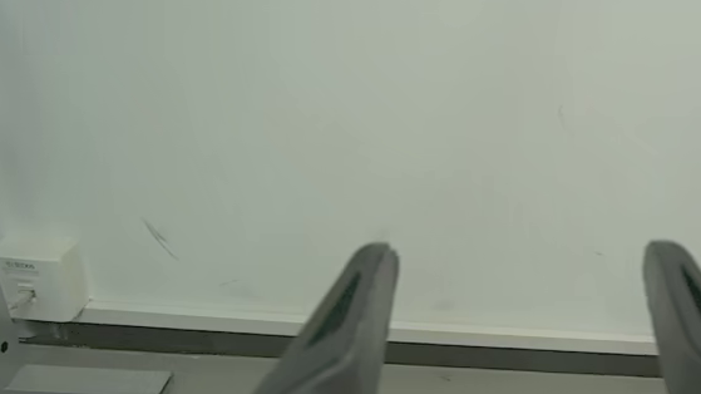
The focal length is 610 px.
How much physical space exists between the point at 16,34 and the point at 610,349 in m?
0.79

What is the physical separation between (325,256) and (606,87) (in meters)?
0.40

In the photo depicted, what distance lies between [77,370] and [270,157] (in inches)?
12.72

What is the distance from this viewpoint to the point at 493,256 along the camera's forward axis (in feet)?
2.49

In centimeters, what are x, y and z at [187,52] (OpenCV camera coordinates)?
(-16.8, -15.5, 71.8)

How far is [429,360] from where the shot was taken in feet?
2.75

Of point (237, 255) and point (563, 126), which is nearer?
point (563, 126)

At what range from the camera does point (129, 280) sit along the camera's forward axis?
0.87m

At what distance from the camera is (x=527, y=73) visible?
652mm

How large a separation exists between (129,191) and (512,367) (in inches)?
21.03

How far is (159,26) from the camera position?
0.71 m

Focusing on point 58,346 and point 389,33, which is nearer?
point 389,33

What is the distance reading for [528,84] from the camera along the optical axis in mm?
658

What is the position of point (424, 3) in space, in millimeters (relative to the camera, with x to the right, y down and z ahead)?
(78, -203, 644)

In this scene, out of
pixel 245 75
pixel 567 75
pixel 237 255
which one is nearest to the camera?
pixel 567 75

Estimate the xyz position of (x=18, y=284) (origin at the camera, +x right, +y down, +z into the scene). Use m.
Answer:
(-0.386, 0.105, 0.831)

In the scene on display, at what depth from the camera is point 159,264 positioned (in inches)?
33.42

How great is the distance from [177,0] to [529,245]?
47.8 centimetres

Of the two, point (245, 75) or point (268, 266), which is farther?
point (268, 266)

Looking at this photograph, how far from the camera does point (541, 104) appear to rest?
2.177 ft

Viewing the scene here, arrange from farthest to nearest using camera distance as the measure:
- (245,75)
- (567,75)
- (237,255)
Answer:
(237,255) → (245,75) → (567,75)

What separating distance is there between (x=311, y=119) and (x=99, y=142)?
24.7 cm

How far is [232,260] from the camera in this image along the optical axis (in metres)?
0.83
